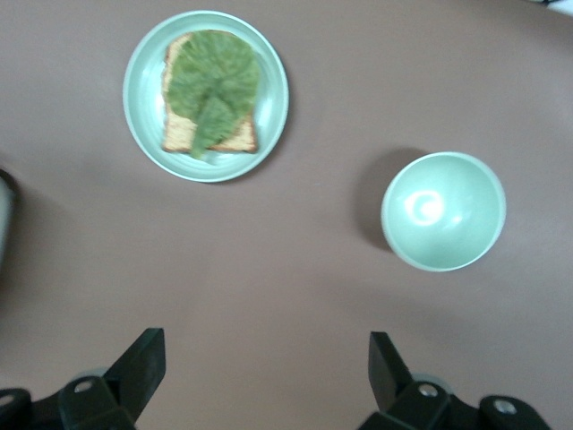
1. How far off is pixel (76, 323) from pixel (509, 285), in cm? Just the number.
59.4
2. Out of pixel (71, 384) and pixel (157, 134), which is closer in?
pixel (71, 384)
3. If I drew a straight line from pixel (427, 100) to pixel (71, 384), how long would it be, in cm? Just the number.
44.4
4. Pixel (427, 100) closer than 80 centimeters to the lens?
yep
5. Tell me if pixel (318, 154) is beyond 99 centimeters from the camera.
nope
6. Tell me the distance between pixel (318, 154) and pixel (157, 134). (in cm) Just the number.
20.4
